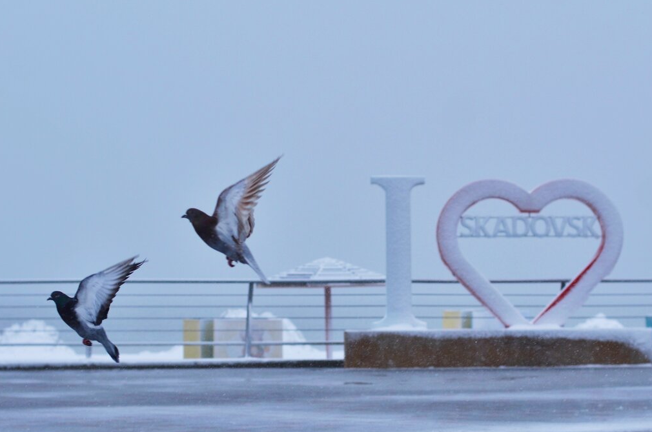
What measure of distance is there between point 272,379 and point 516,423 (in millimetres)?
6679

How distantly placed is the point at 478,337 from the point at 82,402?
736 centimetres

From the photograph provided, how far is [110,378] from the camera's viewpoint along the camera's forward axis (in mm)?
17076

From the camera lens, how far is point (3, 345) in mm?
19177

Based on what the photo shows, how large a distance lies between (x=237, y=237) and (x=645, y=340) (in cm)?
1698

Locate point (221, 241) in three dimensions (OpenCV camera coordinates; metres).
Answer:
(-0.24, 0.06, 2.80)

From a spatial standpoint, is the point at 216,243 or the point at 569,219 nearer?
the point at 216,243

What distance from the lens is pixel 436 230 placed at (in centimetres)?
1795

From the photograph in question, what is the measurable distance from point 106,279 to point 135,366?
1730 centimetres

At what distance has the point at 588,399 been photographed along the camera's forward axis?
1251cm

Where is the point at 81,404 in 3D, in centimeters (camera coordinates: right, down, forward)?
(-250, 193, 1252)

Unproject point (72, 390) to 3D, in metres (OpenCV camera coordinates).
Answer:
(-3.03, 2.09, 14.66)

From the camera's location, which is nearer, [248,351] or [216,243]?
[216,243]

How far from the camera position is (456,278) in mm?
18143

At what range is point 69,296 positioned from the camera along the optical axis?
9.02 ft

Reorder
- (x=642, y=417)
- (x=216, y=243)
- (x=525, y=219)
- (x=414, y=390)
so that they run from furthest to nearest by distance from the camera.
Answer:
(x=525, y=219) > (x=414, y=390) > (x=642, y=417) > (x=216, y=243)

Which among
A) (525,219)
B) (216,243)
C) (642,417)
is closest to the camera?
(216,243)

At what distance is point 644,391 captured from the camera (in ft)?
44.7

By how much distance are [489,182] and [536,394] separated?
5182mm

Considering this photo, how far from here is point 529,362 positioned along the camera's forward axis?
18.3m

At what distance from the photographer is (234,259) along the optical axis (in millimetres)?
2771

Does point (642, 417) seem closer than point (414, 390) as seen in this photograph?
Yes

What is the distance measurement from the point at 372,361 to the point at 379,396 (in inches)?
203
